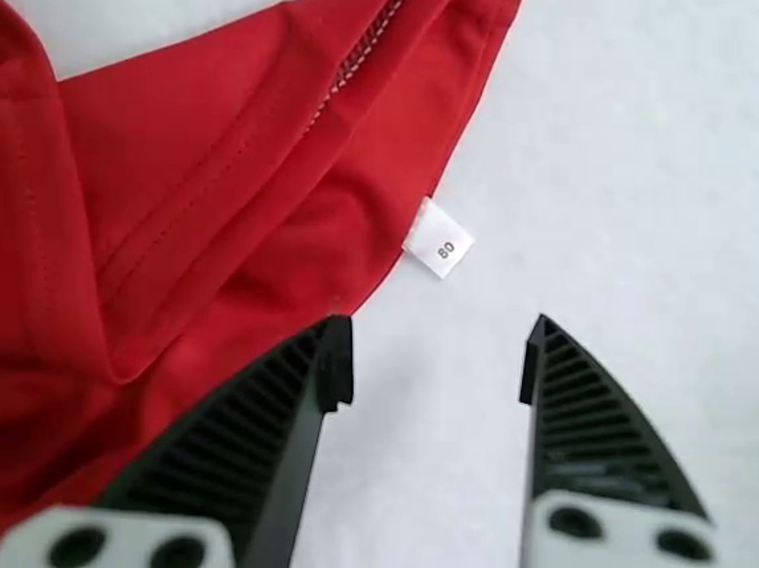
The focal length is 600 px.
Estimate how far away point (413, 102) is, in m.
0.149
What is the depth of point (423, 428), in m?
0.173
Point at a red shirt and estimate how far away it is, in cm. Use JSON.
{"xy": [196, 196], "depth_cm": 15.0}
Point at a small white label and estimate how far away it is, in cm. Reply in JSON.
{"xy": [437, 241], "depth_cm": 16.0}
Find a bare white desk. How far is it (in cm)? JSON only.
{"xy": [645, 130], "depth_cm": 15.3}
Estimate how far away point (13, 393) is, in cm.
17.5
